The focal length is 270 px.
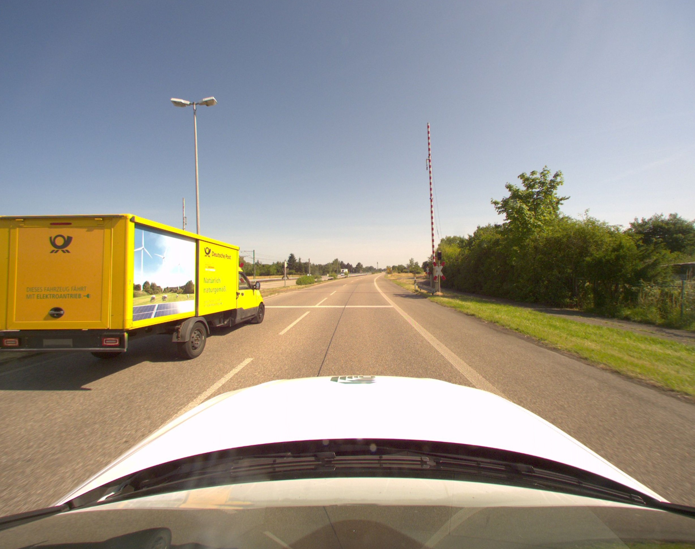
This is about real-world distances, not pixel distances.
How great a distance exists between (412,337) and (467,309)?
4842 millimetres

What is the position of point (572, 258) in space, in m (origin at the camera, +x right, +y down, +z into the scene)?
(11.36, -0.82, 13.78)

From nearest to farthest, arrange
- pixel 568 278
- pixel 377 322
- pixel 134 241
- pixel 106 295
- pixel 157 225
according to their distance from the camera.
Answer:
pixel 106 295 → pixel 134 241 → pixel 157 225 → pixel 377 322 → pixel 568 278

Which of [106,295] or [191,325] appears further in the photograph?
[191,325]

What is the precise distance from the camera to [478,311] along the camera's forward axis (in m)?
10.1

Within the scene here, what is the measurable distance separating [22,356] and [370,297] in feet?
47.8

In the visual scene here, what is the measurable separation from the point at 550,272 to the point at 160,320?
17.9 metres

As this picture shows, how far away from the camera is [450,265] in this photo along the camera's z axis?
2898cm

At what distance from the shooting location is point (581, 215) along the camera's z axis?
13.0m

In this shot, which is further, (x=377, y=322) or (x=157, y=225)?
(x=377, y=322)

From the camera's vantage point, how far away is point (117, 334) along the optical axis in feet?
11.2

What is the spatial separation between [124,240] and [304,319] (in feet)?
19.9

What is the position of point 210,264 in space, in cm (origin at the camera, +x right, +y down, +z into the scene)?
(-272, -20, 548)

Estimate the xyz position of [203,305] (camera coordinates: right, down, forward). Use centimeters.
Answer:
(-273, 57, 524)

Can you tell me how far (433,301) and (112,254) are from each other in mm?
12837

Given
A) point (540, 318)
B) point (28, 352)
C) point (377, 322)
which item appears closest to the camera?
point (28, 352)

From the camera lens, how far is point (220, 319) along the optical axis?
605 centimetres

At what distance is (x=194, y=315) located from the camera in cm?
494

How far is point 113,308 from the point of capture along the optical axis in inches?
133

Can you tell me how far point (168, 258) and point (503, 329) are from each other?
7589 millimetres

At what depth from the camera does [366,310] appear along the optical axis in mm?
10994

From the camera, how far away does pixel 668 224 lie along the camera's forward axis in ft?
128

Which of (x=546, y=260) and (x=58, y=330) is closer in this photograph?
(x=58, y=330)
